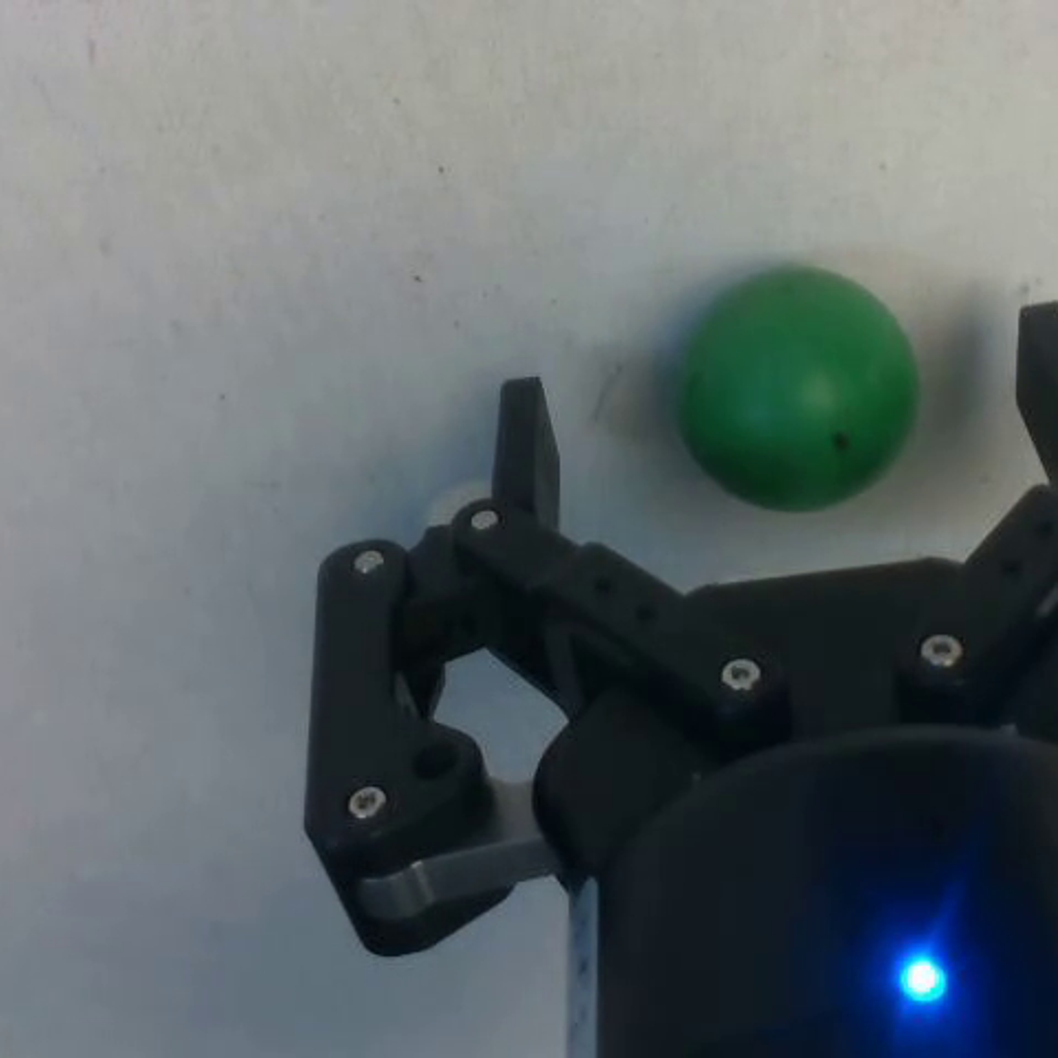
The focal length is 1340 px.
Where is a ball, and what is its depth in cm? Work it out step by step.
Pixel: (796, 408)
Edge pixels: (779, 507), (819, 270)
Apparent size = √((819 − 779)² + (507 − 270)²) = 240 px
Real size ≈ 4.1 cm
Distance = focal length × real size / apparent size = 1340 × 4.1 / 240 = 22.9 cm
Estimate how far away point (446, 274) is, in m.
0.246
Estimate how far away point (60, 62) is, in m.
0.222
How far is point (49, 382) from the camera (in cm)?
25.9
